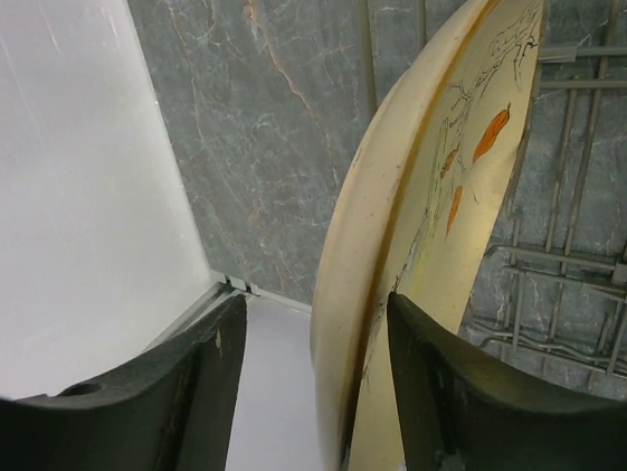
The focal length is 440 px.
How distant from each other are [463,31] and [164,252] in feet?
1.293

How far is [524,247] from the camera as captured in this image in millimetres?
269

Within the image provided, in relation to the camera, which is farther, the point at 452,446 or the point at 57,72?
the point at 57,72

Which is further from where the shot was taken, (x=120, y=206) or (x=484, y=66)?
(x=120, y=206)

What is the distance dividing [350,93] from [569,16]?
0.403ft

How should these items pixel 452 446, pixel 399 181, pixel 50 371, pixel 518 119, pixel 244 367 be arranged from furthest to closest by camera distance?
pixel 244 367 > pixel 50 371 > pixel 518 119 > pixel 399 181 > pixel 452 446

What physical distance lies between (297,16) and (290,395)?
0.330m

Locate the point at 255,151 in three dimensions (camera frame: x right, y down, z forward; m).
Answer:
(-0.045, -0.066, 0.347)

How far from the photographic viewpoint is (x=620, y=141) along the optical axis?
0.694 feet

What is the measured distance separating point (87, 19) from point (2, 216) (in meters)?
0.160

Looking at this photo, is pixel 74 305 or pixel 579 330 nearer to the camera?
pixel 579 330

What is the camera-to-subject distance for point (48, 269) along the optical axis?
35.6 centimetres

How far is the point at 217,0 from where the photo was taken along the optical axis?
0.955 feet

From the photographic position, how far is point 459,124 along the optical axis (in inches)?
6.94

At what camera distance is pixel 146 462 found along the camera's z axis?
0.062 metres

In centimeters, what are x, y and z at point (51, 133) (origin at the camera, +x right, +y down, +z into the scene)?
(-19.8, -7.7, 33.5)

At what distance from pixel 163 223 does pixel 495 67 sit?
0.353 m

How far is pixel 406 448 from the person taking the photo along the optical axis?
10.9 centimetres

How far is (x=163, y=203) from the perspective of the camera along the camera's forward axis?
437 mm

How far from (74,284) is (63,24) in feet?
0.672

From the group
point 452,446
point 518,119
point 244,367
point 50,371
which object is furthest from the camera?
point 244,367

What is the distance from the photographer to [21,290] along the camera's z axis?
0.341 meters

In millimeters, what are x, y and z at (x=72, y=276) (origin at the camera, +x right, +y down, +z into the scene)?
(-206, 35, 374)
